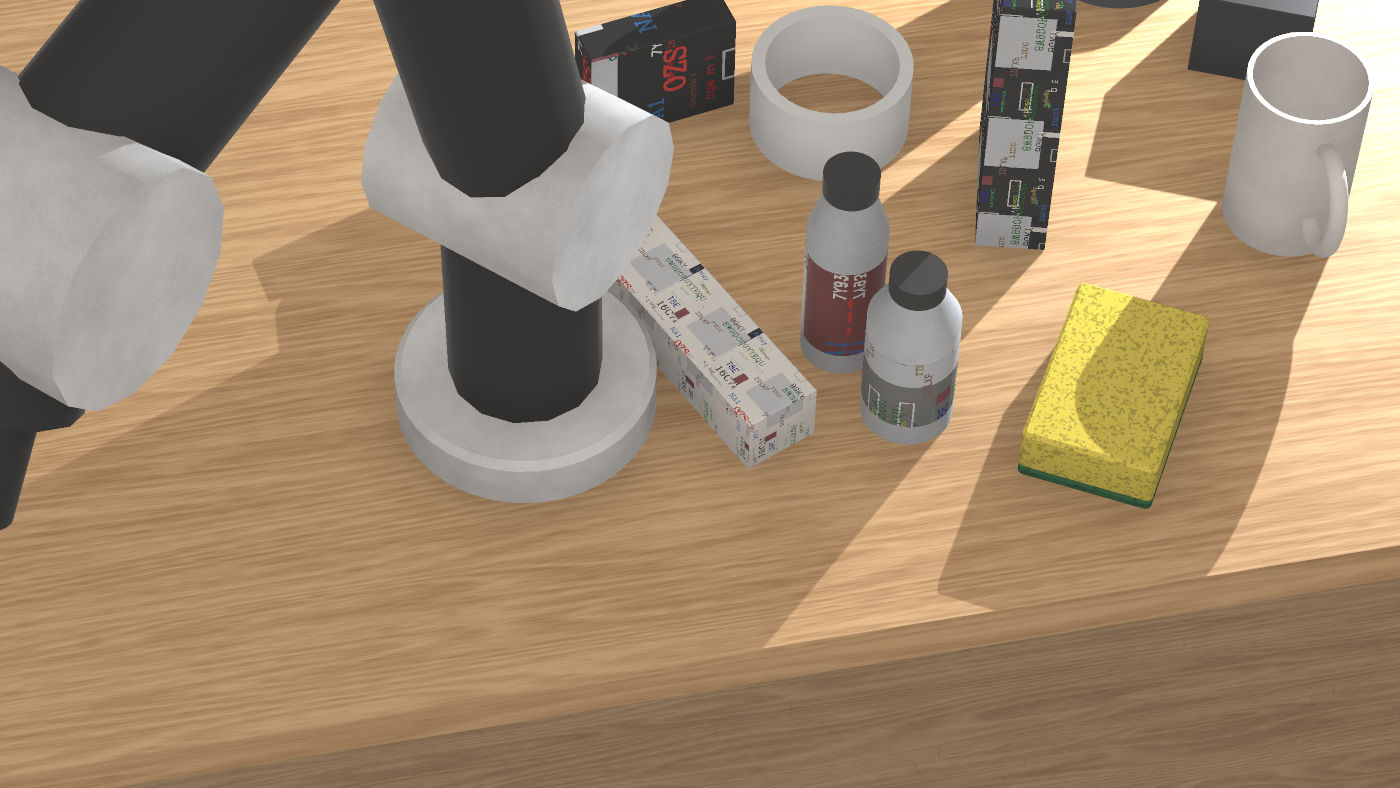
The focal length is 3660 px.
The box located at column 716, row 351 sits 1.94 m from the camera.
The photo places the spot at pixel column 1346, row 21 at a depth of 2.16 m.
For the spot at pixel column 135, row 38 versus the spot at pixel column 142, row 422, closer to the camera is the spot at pixel column 135, row 38.
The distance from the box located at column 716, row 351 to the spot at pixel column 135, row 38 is 0.56 m.
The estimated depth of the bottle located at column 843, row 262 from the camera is 1.91 m.
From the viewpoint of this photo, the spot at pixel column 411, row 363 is 1.94 m away.
